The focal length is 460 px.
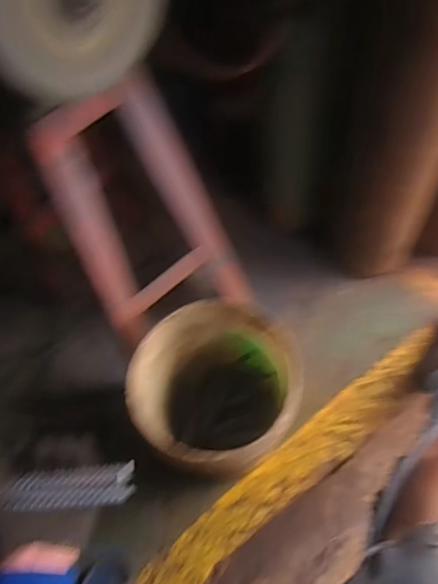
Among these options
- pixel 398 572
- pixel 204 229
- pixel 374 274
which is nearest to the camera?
pixel 398 572

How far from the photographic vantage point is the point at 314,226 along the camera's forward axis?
1.24 meters

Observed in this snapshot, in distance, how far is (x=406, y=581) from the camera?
508mm

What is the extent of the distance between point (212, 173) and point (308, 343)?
0.59m

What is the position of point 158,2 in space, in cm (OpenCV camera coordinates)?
(-7.0, -33.8, 55.2)

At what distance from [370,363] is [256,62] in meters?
0.72

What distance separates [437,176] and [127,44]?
0.76 metres

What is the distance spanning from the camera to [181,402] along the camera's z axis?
978mm

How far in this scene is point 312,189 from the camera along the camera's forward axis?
1167 millimetres

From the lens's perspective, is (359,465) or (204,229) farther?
(359,465)

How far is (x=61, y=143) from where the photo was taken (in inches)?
24.99

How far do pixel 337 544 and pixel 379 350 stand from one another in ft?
1.51

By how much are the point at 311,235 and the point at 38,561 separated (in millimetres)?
1017

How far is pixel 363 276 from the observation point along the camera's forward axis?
1223 millimetres

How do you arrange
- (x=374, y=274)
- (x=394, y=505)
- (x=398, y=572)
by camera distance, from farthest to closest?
(x=374, y=274), (x=394, y=505), (x=398, y=572)

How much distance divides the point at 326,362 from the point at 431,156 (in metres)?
0.53

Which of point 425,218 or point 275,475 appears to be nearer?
point 275,475

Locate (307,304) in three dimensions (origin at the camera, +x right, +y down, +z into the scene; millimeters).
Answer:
(227, 32, 1160)

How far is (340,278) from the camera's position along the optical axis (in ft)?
4.03

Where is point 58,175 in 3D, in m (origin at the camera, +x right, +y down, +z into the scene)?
(-0.231, -0.168, 0.686)

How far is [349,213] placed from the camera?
3.791ft

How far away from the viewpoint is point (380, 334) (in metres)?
1.14

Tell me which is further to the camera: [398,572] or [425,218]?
[425,218]
